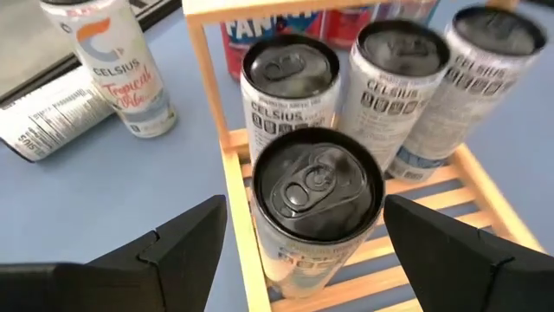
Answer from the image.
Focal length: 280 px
> With pixel x growing to the right, is the x of the dark-topped silver can at pixel x=318, y=185 minus the x of the white can at pixel x=97, y=22 negative or positive?
Positive.
> To drag the white can at pixel x=97, y=22 away from the dark-topped silver can at pixel x=318, y=185, should I pull it rightward in the picture?
No.
> Which of the dark-topped silver can at pixel x=318, y=185 or the white can at pixel x=97, y=22 would a ball rolled straight from the camera at constant speed take longer to hit, if aimed at each in turn?
The white can.
> If a photographer sorted just the white can at pixel x=97, y=22 and the dark-topped silver can at pixel x=318, y=185 into near and far layers, would the white can at pixel x=97, y=22 go in the background or the foreground?
The background.
